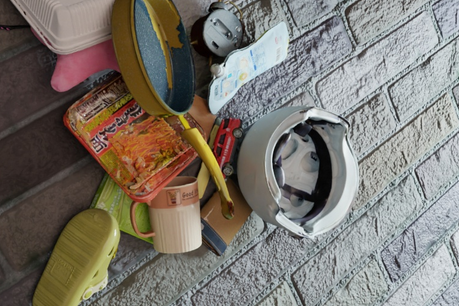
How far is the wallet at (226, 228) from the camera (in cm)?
99.2
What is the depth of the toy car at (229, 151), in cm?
96.7
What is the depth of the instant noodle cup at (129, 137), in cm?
87.1
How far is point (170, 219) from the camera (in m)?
0.841
